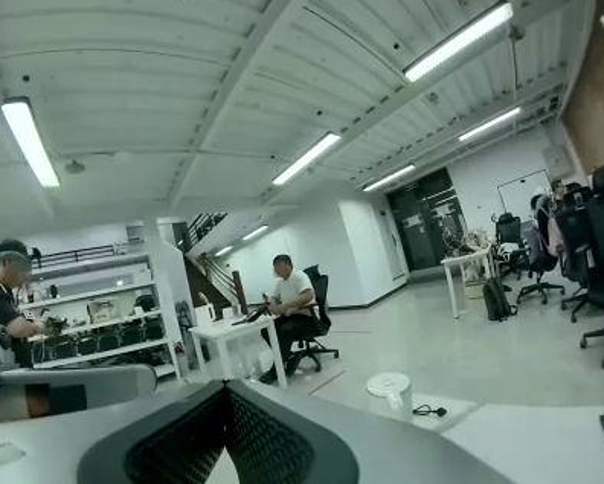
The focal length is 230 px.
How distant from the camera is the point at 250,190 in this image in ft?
14.536

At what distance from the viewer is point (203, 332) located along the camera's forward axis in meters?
1.730

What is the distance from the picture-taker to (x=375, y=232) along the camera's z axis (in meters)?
5.770

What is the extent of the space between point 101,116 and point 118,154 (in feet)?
1.305

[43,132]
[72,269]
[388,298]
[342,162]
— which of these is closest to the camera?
[43,132]

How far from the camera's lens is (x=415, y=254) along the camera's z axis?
6.100 meters

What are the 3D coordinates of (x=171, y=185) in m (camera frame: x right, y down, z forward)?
(-1.951, -0.932, 3.169)

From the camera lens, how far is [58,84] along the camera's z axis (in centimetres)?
95.4

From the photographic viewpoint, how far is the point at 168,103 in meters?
1.773

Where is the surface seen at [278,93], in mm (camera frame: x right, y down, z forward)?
(-169, -1545, 2266)

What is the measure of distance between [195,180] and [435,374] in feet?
12.405

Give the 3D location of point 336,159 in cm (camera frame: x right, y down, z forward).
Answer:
(66.7, -151.3, 437.0)

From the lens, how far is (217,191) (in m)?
3.986

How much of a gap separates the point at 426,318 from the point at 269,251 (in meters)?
3.555

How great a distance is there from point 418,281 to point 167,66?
660.9 centimetres

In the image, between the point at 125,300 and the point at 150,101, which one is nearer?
the point at 150,101

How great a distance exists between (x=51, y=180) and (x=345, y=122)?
3.618 meters

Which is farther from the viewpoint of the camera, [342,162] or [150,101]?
[342,162]

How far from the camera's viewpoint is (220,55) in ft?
5.143

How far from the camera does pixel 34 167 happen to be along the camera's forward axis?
1.092 metres

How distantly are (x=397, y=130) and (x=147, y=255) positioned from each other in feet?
14.886

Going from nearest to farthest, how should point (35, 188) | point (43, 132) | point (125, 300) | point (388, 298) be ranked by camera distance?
point (43, 132), point (35, 188), point (125, 300), point (388, 298)
